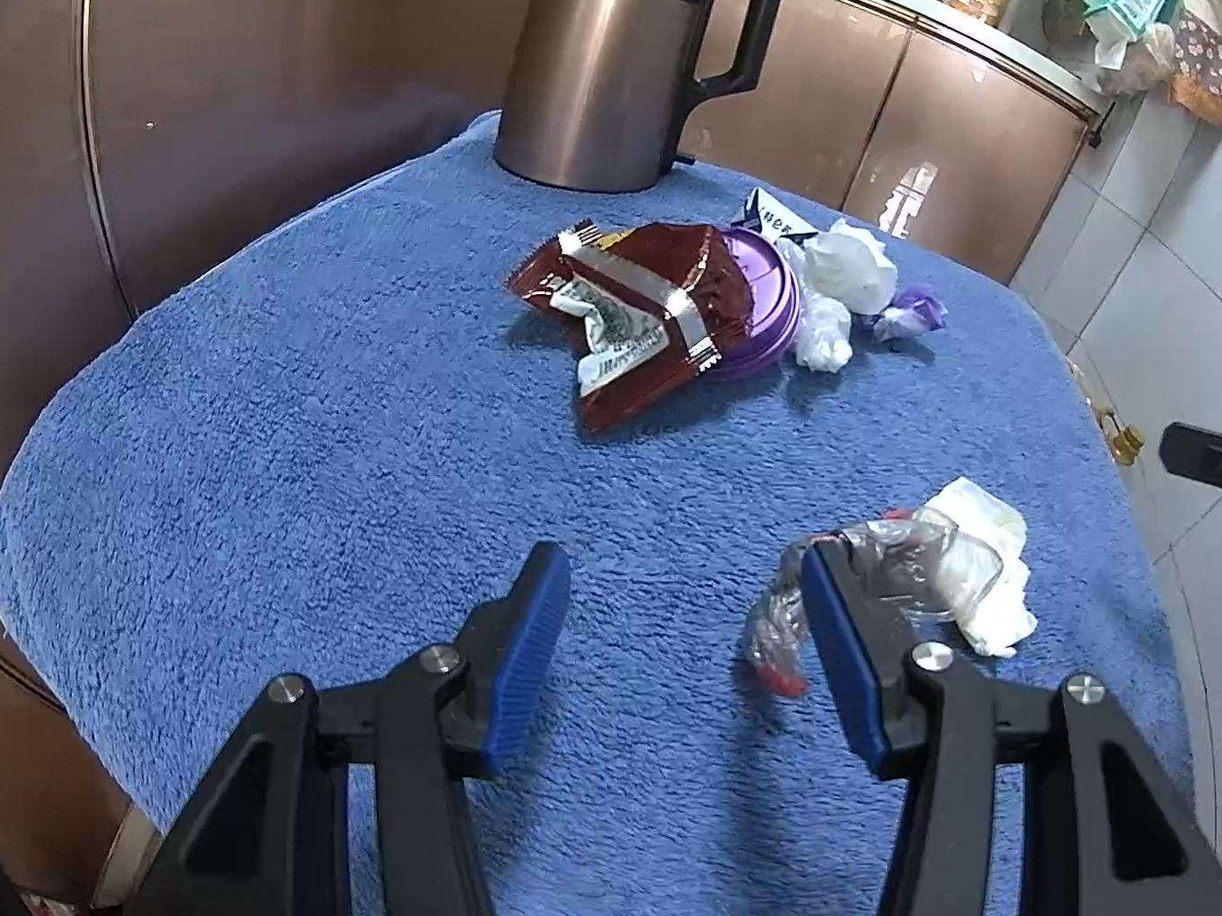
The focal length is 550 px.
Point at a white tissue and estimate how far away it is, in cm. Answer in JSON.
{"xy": [1002, 618], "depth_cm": 17.9}
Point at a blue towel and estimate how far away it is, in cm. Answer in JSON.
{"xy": [325, 450], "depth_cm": 17.2}
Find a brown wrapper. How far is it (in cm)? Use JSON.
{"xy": [700, 322], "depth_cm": 21.5}
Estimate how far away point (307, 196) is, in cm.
33.6
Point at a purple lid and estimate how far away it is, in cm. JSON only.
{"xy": [770, 277], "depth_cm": 25.2}
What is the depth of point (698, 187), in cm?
45.2
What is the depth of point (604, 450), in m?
0.212
